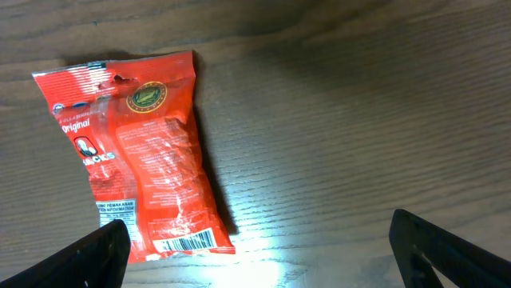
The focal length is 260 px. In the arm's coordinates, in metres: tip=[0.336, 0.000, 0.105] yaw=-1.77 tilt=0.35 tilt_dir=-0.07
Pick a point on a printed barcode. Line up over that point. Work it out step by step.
Printed barcode: at (197, 241)
Spot straight below the gripper: (260, 173)
Error right in the image ≈ -0.046 m
Error up in the image ≈ -0.047 m
Image right, in the arm's axes = (cos(yaw), sin(yaw)) = (cos(-1.77), sin(-1.77)) = (-0.198, -0.980)
Image up, in the arm's axes = (-sin(yaw), cos(yaw)) = (0.980, -0.198)
Move = error right × image right + error up × image up = -0.046 × (-0.198, -0.980) + (-0.047) × (0.980, -0.198) = (-0.037, 0.054) m
Target = tip + move = (0.336, 0.000) + (-0.037, 0.054) = (0.299, 0.054) m
Distance to move = √((-0.037)² + 0.054²) = 0.065 m
Lined up before moving (within 0.02 m)? 0.065 ≥ 0.02, so no
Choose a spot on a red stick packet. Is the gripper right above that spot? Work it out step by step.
Red stick packet: at (120, 101)
Spot straight below the gripper: (260, 173)
Error right in the image ≈ -0.099 m
Error up in the image ≈ 0.056 m
Image right, in the arm's axes = (cos(yaw), sin(yaw)) = (cos(-1.77), sin(-1.77)) = (-0.198, -0.980)
Image up, in the arm's axes = (-sin(yaw), cos(yaw)) = (0.980, -0.198)
Move = error right × image right + error up × image up = -0.099 × (-0.198, -0.980) + 0.056 × (0.980, -0.198) = (0.074, 0.086) m
Target = tip + move = (0.336, 0.000) + (0.074, 0.086) = (0.410, 0.086) m
Distance to move = √(0.074² + 0.086²) = 0.113 m
Lined up (within 0.02 m)? 0.113 ≥ 0.02, so no
